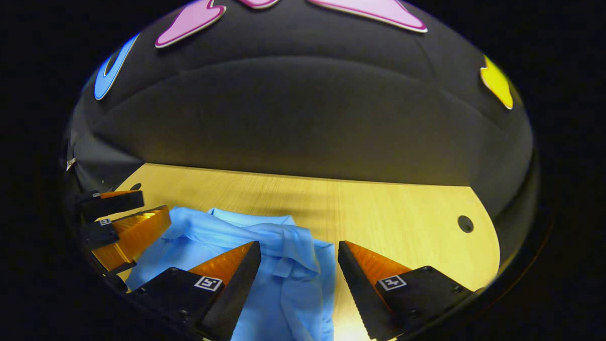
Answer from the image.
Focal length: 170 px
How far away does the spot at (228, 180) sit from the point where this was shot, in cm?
29.3 cm.
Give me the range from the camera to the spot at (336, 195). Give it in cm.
Looks like 27.2 cm.
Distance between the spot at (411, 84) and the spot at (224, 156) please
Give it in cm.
Approximately 32.5 cm.
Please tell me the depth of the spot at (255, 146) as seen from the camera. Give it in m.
Roughly 0.248 m.
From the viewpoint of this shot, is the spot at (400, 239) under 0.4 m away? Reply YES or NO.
YES.
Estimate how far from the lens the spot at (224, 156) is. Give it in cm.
Close to 27.5 cm.
